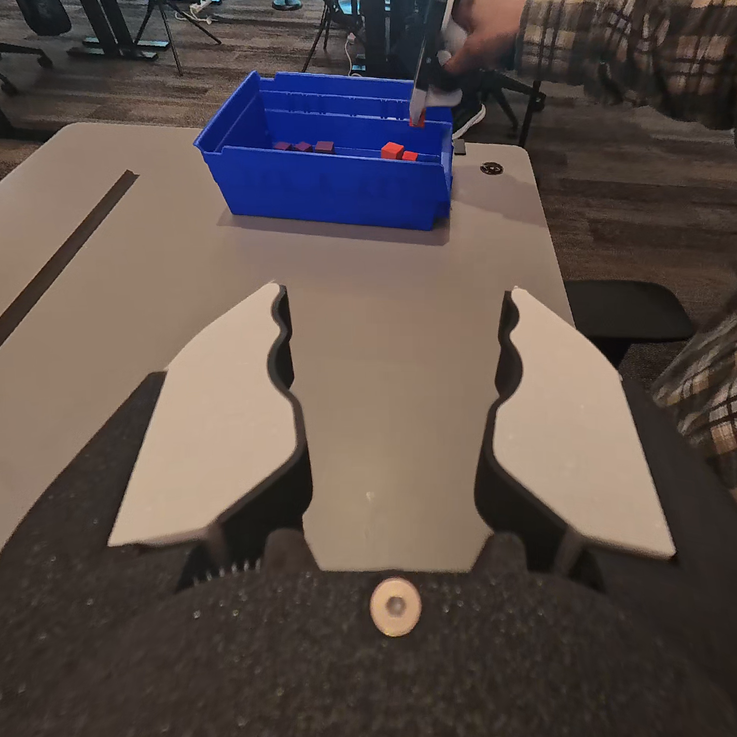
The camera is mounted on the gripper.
Pixel (x=733, y=124) appears at a camera distance of 382 mm.
As the crow flies, the grey table at (x=64, y=307) to pixel (x=399, y=193) is 382 mm.
Measured from the camera, the grey table at (x=64, y=307) is 465 mm away.
The segment joining pixel (x=83, y=377) and pixel (x=581, y=133) has a length of 2499 mm.
Pixel (x=35, y=135) is at a depth of 2050 mm.
Between pixel (x=592, y=92) and pixel (x=398, y=8), the one closer to the camera is pixel (x=592, y=92).
